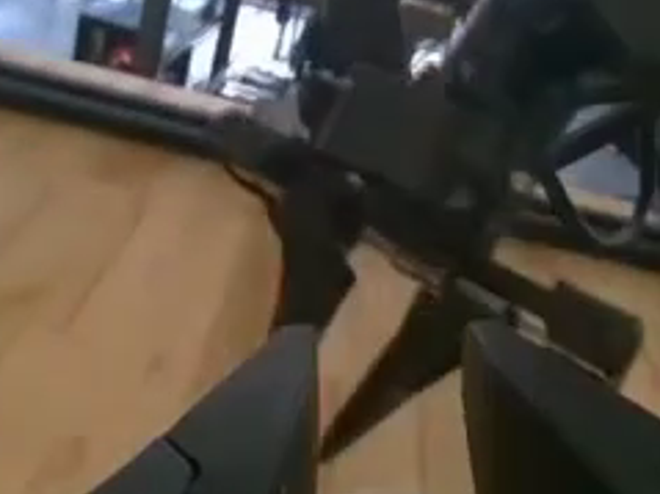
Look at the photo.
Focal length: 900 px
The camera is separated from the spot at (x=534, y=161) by 330mm.
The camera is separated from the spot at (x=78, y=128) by 782mm.
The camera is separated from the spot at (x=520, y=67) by 319mm.
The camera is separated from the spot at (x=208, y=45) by 3008mm.
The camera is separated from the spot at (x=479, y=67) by 332mm.
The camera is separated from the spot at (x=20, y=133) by 739mm.
